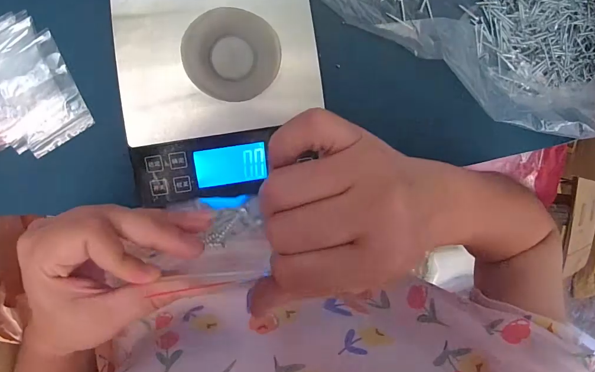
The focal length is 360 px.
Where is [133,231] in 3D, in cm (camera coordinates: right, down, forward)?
(-7.5, 2.3, 15.7)

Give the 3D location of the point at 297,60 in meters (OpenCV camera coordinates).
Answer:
(0.001, -0.097, 0.273)

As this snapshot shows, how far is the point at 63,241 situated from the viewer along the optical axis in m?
0.14

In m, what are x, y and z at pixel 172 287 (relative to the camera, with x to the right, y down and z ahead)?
(-0.057, 0.049, 0.161)

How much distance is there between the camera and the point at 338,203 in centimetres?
14.1

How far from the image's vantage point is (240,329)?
0.26m

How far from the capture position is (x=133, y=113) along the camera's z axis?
0.25 meters

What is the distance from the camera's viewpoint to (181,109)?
0.26 m

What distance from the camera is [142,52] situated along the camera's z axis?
0.797 feet

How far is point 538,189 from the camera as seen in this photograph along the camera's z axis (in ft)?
1.96

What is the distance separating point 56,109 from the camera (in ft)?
0.86

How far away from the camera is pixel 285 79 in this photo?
27.4 centimetres
